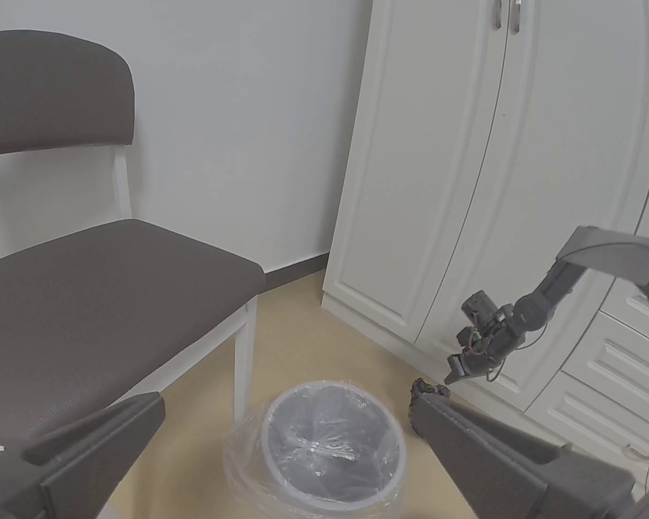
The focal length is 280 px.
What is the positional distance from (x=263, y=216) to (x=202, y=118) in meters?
0.410

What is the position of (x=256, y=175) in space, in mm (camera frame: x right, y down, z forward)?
(-221, -281, 882)

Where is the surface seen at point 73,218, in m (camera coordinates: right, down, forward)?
(-0.576, -0.098, 0.486)

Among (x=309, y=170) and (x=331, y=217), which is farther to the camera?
(x=331, y=217)

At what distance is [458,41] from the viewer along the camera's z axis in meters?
0.572

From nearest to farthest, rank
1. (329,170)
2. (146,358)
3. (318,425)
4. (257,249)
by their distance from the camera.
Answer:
(146,358), (318,425), (257,249), (329,170)

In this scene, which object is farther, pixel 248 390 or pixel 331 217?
pixel 331 217

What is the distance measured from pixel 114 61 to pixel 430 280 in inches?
36.46

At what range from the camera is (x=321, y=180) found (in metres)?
1.153

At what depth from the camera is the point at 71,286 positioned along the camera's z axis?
26.7 cm

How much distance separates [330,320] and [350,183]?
0.516 metres

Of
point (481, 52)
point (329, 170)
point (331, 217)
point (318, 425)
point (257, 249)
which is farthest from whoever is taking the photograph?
point (331, 217)

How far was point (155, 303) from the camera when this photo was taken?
0.286m

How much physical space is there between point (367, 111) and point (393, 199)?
279 millimetres

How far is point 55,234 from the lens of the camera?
18.11 inches

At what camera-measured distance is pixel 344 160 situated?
1222 millimetres

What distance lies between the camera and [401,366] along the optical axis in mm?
898

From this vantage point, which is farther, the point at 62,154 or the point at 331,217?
the point at 331,217

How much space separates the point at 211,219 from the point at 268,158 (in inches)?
11.11

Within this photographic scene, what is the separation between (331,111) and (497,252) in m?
0.784

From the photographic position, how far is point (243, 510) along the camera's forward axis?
1.353 ft

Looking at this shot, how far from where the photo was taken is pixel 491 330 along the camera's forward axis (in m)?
0.462

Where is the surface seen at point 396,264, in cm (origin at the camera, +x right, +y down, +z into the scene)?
(22.1, 1.4, 85.6)
